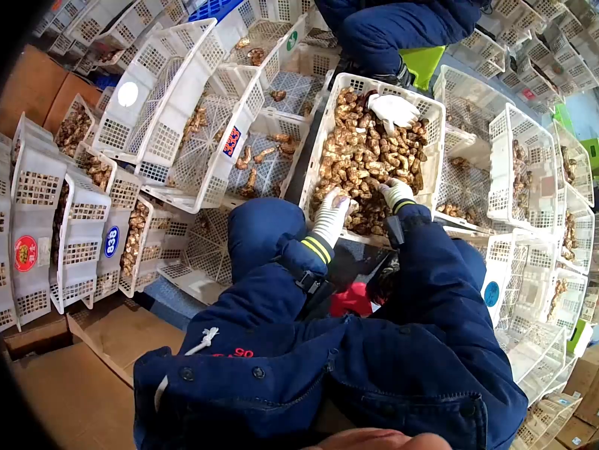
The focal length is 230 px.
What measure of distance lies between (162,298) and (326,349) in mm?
1084

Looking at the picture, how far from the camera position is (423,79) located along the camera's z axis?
2.665 ft

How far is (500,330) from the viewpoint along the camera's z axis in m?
0.64

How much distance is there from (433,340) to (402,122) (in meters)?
0.62

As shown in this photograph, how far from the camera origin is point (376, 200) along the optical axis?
64.6 centimetres

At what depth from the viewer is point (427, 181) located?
1.931ft

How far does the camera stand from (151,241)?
2.314 ft

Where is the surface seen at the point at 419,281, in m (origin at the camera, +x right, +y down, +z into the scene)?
(0.199, 0.096, 0.338)

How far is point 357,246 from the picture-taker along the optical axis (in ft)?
2.90

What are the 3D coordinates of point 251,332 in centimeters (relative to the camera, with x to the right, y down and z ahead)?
(-6.5, 13.8, 27.1)

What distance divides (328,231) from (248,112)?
493 mm

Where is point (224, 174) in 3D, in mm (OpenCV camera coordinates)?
(-242, -159, 696)

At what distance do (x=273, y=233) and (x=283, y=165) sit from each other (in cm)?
50.9

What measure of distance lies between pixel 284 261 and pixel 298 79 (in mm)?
904

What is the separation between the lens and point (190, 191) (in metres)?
0.78

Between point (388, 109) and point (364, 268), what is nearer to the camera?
point (388, 109)

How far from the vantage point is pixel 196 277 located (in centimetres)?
88.4

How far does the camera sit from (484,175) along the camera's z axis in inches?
32.01

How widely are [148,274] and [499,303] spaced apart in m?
1.28
